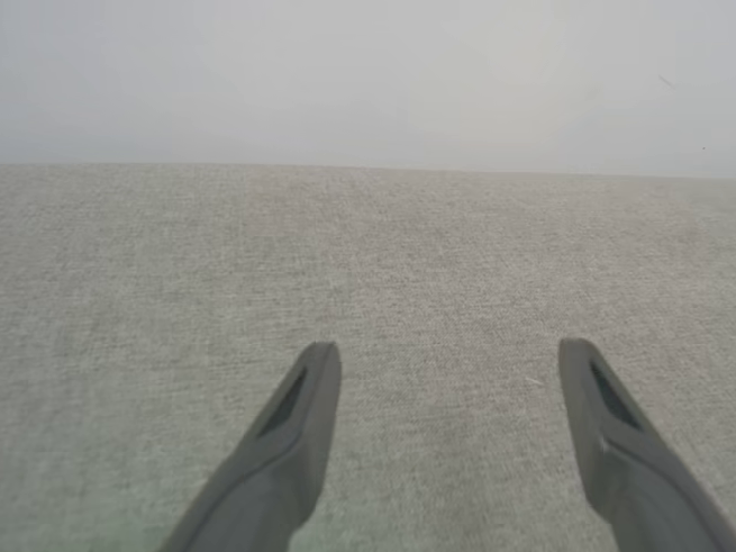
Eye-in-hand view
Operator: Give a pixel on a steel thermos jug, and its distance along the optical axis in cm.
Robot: No steel thermos jug in view, so I can't say.
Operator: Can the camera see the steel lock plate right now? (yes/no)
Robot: No.
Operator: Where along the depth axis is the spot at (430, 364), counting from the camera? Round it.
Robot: About 18 centimeters.
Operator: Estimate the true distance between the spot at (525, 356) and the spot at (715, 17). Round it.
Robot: About 48 centimeters.
